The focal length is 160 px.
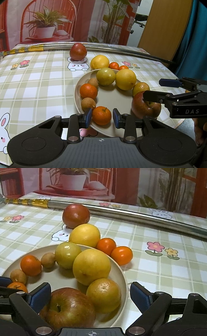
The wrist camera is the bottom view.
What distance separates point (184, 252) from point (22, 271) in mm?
349

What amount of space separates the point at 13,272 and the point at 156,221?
37.6cm

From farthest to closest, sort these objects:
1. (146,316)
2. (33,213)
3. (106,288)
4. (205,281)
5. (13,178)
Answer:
1. (13,178)
2. (33,213)
3. (205,281)
4. (106,288)
5. (146,316)

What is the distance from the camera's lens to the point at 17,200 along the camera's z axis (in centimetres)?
56.1

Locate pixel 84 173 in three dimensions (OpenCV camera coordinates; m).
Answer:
(-0.091, -0.400, 0.736)

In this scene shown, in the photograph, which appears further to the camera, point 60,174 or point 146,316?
point 60,174

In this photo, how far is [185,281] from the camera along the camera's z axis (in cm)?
27.2

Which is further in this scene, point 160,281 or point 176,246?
point 176,246

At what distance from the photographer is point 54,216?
0.469m

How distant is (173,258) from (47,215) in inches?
15.37

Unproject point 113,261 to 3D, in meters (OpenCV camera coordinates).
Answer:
(0.017, 0.015, 0.259)

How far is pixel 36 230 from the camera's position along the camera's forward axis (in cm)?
40.1

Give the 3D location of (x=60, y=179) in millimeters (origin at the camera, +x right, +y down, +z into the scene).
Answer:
(-227, -395, 772)

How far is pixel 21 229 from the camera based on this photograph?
0.404 m

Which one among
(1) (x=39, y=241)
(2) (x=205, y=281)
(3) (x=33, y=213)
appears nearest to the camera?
(2) (x=205, y=281)

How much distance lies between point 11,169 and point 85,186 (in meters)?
0.504

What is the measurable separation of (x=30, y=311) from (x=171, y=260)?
0.311 m

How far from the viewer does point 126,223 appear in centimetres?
44.5

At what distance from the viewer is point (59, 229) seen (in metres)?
0.407

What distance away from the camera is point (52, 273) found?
265mm

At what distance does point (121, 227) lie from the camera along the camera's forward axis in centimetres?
42.8

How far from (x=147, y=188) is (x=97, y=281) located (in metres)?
0.678
